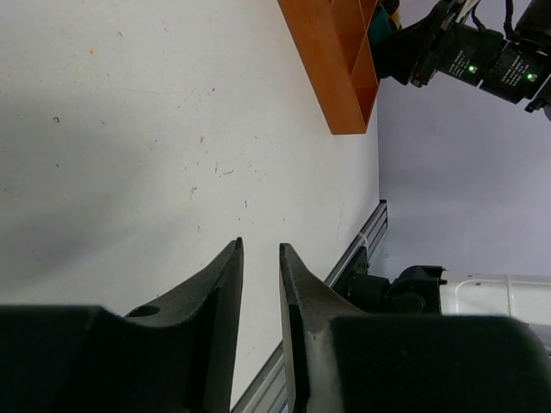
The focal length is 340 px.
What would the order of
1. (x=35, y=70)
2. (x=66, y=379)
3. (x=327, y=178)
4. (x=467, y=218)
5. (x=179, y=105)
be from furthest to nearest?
(x=467, y=218), (x=327, y=178), (x=179, y=105), (x=35, y=70), (x=66, y=379)

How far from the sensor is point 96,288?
193 millimetres

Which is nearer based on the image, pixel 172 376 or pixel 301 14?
pixel 172 376

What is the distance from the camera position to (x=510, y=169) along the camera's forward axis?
0.620 metres

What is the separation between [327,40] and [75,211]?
11.46 inches

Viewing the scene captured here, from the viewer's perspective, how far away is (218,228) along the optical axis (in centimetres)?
28.1

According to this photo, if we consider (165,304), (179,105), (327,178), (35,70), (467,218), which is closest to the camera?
(165,304)

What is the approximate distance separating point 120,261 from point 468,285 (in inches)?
17.37

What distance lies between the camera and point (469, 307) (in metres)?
0.450

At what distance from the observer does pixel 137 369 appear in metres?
0.030

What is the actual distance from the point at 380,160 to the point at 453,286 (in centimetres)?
35.1

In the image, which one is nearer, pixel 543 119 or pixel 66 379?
pixel 66 379

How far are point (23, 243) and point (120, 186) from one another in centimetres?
5.8

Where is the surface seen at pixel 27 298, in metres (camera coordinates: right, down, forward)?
(-0.120, 0.044, 0.162)

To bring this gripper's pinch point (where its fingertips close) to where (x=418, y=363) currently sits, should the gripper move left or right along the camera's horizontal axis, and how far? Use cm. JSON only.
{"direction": "right", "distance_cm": 1.9}

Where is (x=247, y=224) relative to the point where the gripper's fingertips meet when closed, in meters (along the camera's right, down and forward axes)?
(-0.019, -0.002, 0.167)

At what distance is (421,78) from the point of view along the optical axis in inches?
17.03

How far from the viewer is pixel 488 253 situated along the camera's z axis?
701 mm

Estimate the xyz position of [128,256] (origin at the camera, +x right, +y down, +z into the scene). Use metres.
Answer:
(-0.091, 0.030, 0.209)

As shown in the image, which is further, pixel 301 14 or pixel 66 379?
pixel 301 14

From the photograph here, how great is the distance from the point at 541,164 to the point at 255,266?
2.257 feet

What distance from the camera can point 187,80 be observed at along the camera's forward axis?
23.8 centimetres

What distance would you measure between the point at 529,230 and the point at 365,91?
44.8 centimetres

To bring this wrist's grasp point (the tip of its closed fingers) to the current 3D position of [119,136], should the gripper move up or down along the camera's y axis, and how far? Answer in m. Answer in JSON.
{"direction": "up", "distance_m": 0.060}

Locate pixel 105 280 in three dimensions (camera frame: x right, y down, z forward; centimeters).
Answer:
(-9.9, 4.2, 19.6)

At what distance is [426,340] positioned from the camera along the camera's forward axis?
0.032m

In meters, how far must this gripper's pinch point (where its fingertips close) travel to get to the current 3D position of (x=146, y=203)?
0.105
